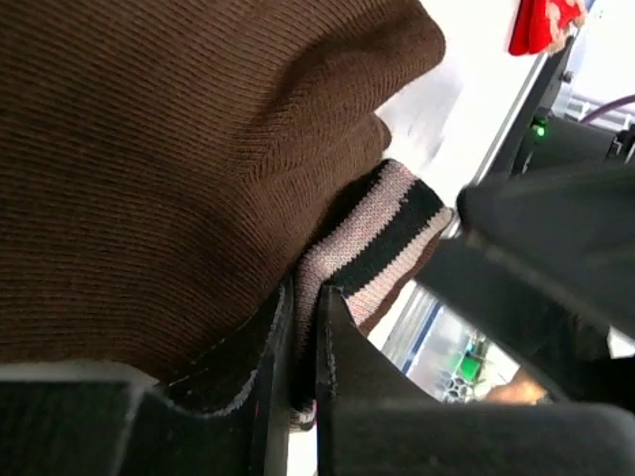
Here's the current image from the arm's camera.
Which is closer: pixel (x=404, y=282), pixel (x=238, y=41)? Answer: pixel (x=238, y=41)
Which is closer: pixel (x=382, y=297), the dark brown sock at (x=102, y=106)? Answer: the dark brown sock at (x=102, y=106)
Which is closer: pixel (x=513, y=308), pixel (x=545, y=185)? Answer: pixel (x=545, y=185)
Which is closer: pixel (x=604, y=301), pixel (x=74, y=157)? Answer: pixel (x=74, y=157)
